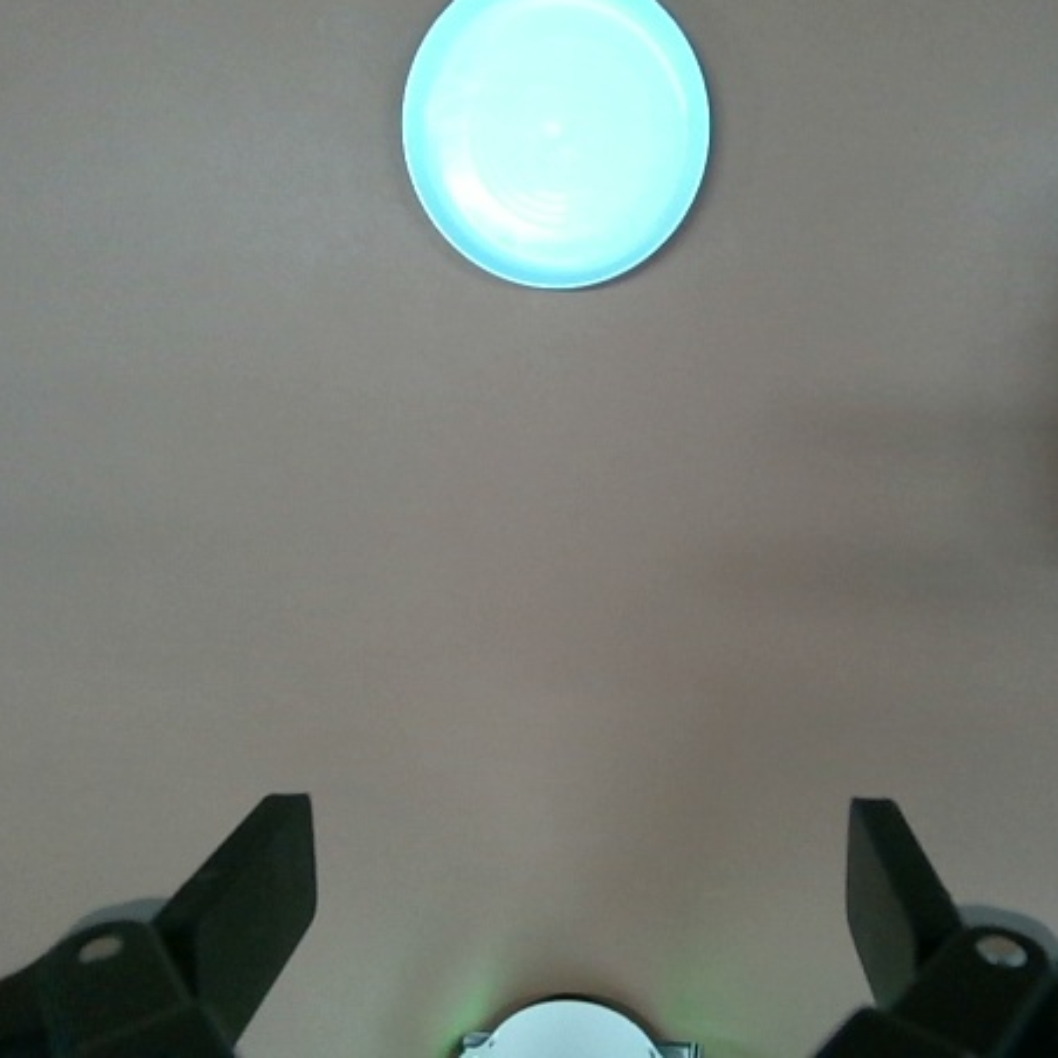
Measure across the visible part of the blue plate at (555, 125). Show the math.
True size ≈ 18.6 cm
Edge pixels: (401, 125), (710, 125)
Apparent size = 710 − 401 = 309 px
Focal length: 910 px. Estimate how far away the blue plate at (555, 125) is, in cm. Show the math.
Distance = focal length × true size ÷ apparent size = 910 × 18.6 ÷ 309 = 54.8 cm
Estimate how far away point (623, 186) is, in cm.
55.9
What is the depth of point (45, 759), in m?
0.668
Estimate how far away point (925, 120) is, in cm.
55.0
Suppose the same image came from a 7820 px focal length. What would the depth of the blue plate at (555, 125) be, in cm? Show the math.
Distance = focal length × true size ÷ apparent size = 7820 × 18.6 ÷ 309 = 470.7 cm
